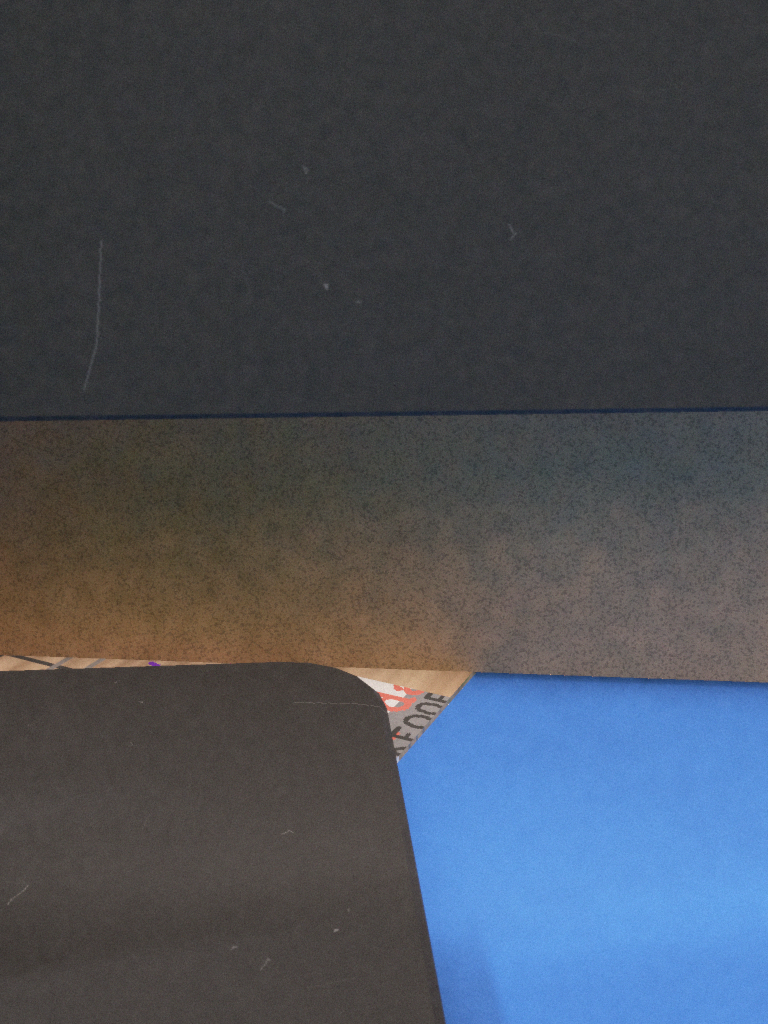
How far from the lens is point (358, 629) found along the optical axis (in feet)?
0.964

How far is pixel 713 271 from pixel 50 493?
0.618 feet

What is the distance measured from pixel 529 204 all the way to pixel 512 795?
13.6 cm

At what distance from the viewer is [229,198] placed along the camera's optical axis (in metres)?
0.159

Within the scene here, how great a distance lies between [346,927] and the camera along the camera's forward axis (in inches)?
7.14

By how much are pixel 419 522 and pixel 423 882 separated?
3.97 inches

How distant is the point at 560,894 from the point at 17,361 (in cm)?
14.1

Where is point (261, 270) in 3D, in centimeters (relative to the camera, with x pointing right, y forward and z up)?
(-1.9, 16.2, 3.7)

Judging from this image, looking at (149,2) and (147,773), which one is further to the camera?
(147,773)

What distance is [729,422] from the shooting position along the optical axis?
10.60 inches

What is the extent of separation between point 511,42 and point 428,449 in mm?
132

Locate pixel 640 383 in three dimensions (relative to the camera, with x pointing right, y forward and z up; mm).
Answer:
(42, 173, 21)

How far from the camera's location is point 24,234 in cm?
15.8

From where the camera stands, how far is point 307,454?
27.9 cm

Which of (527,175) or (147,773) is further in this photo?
(147,773)

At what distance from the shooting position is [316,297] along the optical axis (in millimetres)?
164

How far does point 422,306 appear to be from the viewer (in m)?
0.166

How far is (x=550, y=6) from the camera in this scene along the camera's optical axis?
15.4cm

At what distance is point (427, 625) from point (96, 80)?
17.6cm

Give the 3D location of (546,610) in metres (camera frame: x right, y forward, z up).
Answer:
(0.044, 0.288, -0.027)
